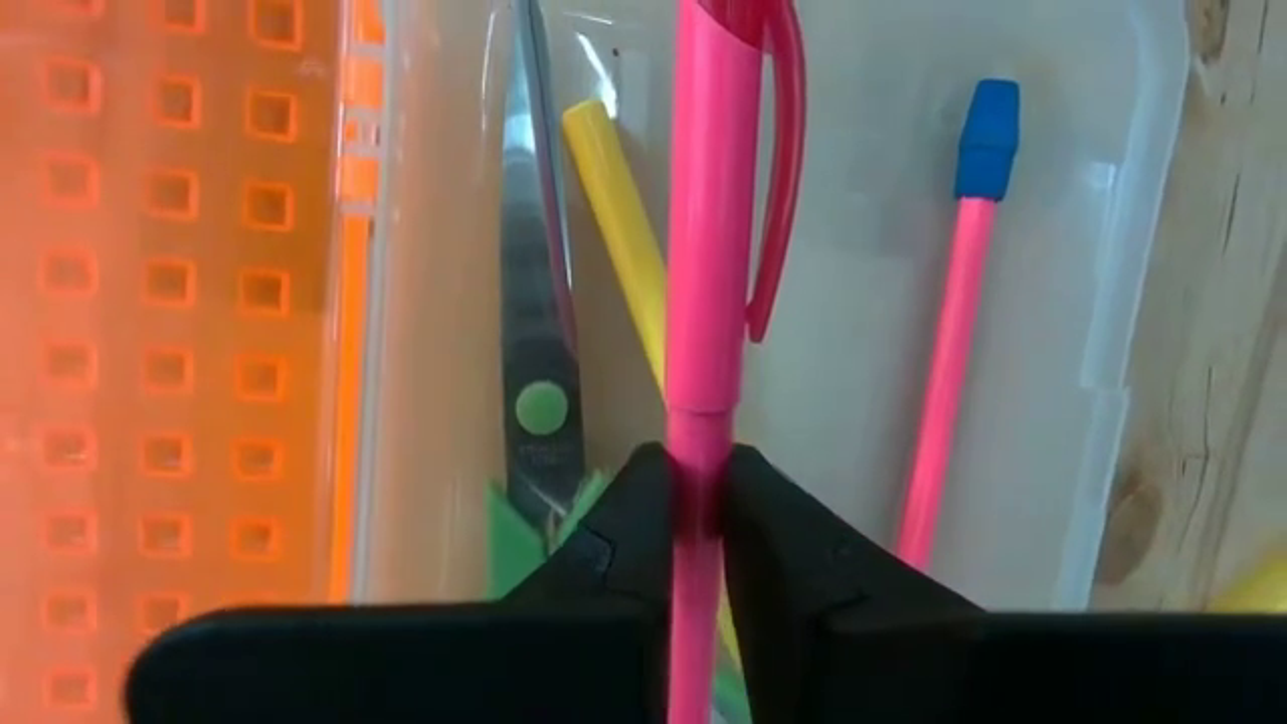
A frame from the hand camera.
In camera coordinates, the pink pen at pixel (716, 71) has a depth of 77 mm.
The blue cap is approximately 11 mm in width.
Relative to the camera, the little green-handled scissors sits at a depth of 132 mm.
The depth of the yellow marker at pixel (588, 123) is 123 mm.
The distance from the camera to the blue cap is 134 mm.
